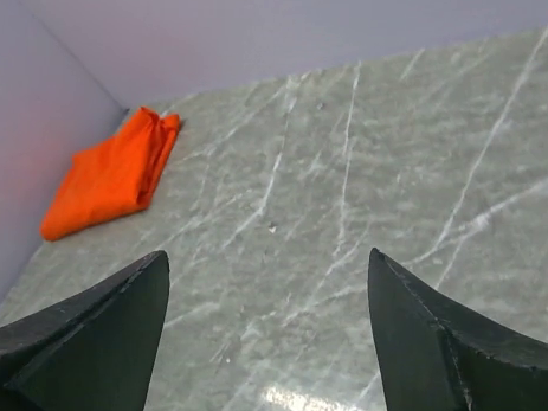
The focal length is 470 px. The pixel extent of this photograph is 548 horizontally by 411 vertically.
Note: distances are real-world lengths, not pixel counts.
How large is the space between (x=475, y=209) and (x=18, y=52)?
832 millimetres

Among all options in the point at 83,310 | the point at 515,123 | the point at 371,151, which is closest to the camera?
the point at 83,310

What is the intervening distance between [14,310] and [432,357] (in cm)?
81.0

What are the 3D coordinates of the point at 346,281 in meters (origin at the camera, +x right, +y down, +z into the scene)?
(0.072, 0.075, 0.460)

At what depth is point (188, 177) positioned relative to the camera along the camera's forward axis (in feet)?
2.340

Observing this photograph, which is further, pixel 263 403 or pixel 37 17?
pixel 37 17

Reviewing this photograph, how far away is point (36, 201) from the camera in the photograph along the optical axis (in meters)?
0.877

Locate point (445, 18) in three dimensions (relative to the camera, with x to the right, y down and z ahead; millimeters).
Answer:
(213, -232, 569)

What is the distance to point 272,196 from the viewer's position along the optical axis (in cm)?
59.1

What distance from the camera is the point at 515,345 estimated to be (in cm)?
7.6

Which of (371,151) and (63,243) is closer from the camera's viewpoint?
(371,151)

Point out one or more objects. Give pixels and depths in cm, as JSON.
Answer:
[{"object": "tabletop", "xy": [463, 159], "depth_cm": 47.3}, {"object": "orange t-shirt", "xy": [114, 174], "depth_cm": 76.5}]

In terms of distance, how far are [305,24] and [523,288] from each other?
1.506 ft

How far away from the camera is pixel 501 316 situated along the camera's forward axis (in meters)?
0.366

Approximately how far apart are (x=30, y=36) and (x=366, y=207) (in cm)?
74.2

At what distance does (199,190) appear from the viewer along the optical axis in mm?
681

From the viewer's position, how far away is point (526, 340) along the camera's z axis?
80mm

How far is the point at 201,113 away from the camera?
0.813 meters
